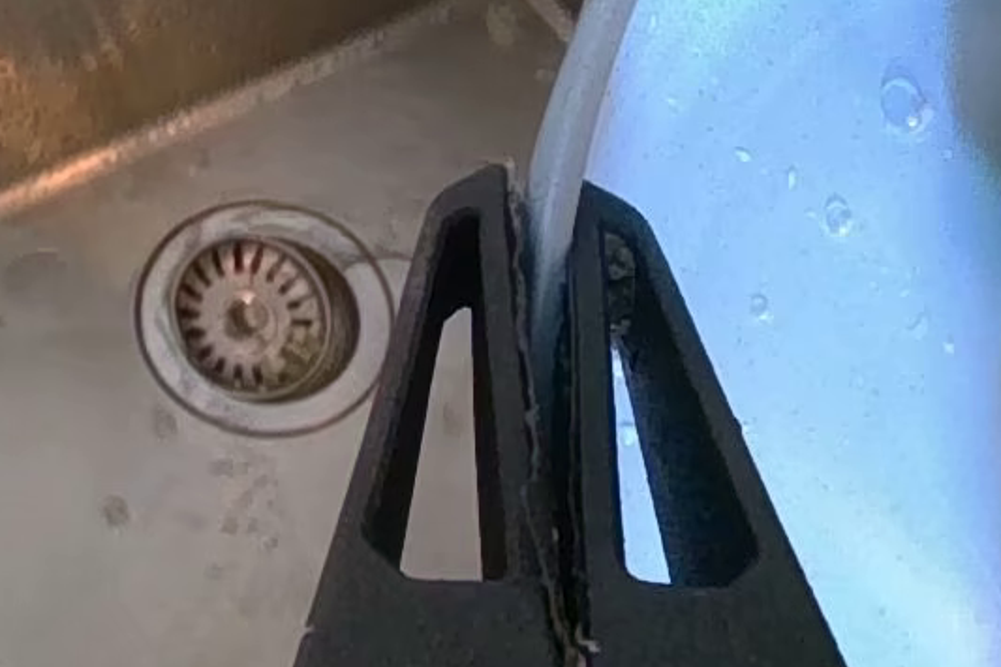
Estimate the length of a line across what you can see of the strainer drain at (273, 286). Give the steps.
Actual span ≈ 10.7 cm
Endpoints: (222, 423), (302, 209)
Span in the image = sqrt((302 - 222)^2 + (423 - 209)^2) = 228 px
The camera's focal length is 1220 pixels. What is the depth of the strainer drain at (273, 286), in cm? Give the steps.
Distance = focal length * actual span / span in the image = 1220 * 10.7 / 228 = 57.3 cm
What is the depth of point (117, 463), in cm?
50.0
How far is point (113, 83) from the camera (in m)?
0.506
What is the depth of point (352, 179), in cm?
57.7
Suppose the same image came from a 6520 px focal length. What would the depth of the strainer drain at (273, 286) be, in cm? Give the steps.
Distance = focal length * actual span / span in the image = 6520 * 10.7 / 228 = 306.0 cm
